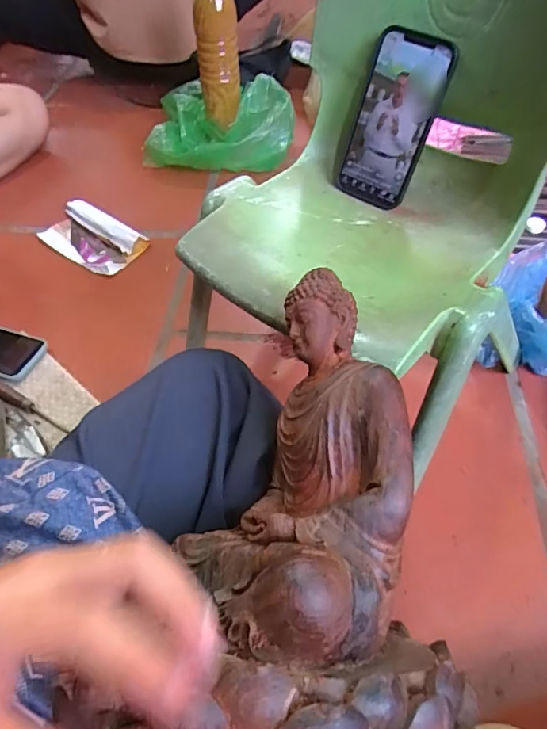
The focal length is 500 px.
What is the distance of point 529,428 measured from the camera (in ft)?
2.092

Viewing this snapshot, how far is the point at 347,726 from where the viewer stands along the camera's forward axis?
0.206 meters

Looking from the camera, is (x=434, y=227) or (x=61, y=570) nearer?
(x=61, y=570)

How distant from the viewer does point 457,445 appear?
2.035 feet

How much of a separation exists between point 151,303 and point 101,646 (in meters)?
0.679

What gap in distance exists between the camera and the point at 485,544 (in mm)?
558

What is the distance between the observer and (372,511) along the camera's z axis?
0.295 m

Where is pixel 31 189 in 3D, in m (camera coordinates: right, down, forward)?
(-0.512, -0.369, 1.054)

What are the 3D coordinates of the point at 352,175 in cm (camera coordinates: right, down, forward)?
(8.8, -21.0, 55.4)

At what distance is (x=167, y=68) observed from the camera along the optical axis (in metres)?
1.174

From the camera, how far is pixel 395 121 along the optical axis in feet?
1.665

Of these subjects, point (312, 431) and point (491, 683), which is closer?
point (312, 431)

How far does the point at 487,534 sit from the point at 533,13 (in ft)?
1.653

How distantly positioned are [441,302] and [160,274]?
0.534m

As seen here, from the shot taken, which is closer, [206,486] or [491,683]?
[206,486]

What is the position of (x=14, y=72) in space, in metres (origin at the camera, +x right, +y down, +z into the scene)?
(-0.738, -0.833, 1.421)

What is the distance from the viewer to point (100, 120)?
3.950 feet

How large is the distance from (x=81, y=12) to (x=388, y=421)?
1255 mm

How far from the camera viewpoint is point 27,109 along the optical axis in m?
1.006

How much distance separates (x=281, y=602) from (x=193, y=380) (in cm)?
24.6

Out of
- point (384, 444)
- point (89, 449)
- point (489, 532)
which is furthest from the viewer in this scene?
point (489, 532)

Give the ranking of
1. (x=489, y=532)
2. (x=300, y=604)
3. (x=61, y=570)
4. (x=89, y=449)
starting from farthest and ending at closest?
(x=489, y=532)
(x=89, y=449)
(x=300, y=604)
(x=61, y=570)

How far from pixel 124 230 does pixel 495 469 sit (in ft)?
2.340
